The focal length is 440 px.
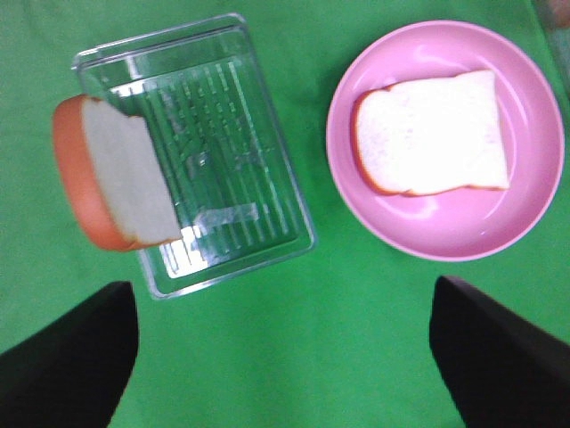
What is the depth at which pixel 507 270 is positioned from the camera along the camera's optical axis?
0.413 metres

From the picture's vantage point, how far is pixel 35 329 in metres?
0.369

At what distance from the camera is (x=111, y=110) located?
0.301 metres

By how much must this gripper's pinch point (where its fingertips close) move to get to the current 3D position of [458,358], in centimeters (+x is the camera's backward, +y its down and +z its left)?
(1.5, 0.7, -4.2)

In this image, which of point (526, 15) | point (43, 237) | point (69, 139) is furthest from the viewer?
point (526, 15)

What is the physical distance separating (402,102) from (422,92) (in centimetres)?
2.0

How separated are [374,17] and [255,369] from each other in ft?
1.097

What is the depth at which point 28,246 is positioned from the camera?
0.370 m

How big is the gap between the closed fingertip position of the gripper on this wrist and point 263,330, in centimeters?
28.2

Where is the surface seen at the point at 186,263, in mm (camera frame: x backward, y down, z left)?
(-381, 60, 84)

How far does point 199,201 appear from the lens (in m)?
0.383

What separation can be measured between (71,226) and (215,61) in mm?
187

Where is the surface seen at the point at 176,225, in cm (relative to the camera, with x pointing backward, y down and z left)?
(-36.6, 2.5, 8.9)

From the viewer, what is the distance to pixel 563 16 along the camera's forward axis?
0.399 m

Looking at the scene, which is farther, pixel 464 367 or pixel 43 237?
pixel 43 237

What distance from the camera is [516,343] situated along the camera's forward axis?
84 mm

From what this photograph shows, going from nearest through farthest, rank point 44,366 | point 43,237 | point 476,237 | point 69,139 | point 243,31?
point 44,366 < point 69,139 < point 243,31 < point 43,237 < point 476,237

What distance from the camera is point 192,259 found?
38.2 cm

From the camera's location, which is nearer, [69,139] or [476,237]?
[69,139]

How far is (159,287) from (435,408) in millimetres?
271

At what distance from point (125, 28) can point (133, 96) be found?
0.193 ft

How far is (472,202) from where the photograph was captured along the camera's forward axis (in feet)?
1.336

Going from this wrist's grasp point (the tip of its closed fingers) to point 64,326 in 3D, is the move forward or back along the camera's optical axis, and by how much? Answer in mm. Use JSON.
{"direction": "back", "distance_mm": 29}

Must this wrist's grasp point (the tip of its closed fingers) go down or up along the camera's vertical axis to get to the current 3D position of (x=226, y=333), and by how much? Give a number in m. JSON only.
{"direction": "down", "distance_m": 0.090}

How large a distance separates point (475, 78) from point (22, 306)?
0.434 m

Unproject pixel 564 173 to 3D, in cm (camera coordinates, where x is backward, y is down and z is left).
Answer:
(-42.3, -2.0, -26.7)

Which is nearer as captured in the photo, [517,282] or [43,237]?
[43,237]
